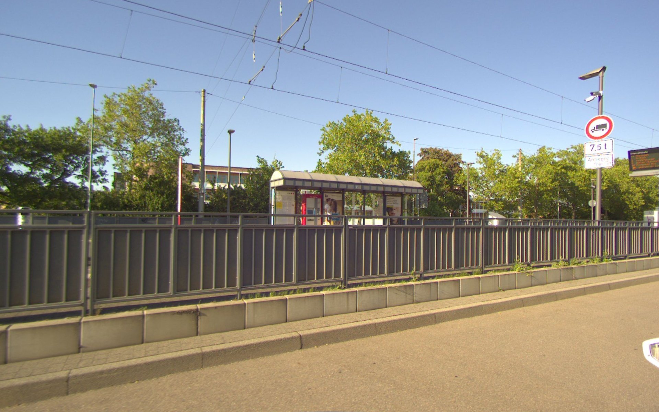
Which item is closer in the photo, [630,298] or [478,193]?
[630,298]

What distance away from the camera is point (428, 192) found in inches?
1943

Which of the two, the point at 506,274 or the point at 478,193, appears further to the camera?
the point at 478,193

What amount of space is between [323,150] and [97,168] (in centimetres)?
2034

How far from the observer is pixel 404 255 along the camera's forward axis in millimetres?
5146

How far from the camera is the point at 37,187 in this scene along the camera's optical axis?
2427 centimetres

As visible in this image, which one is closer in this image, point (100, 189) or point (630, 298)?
point (630, 298)

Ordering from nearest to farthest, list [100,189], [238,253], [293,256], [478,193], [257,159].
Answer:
[238,253] < [293,256] < [100,189] < [257,159] < [478,193]

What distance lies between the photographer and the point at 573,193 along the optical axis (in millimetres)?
58157

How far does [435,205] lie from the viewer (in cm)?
4219

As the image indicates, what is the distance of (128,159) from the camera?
2622 cm

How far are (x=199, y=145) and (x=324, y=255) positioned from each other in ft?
89.0

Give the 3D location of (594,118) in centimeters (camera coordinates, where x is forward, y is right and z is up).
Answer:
(803, 624, 205)

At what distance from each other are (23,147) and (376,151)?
93.8 feet

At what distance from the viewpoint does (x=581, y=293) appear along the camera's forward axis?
668 cm

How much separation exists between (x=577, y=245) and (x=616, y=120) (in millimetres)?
3136

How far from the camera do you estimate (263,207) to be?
3189 cm

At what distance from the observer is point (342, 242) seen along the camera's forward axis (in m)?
4.62

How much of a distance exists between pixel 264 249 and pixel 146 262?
127 centimetres

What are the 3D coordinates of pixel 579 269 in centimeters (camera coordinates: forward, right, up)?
(746, 548, -130)

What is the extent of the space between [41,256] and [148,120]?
26.5m

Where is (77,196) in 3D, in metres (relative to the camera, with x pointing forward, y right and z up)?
(24.37, -18.33, 0.86)

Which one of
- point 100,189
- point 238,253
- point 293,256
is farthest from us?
point 100,189
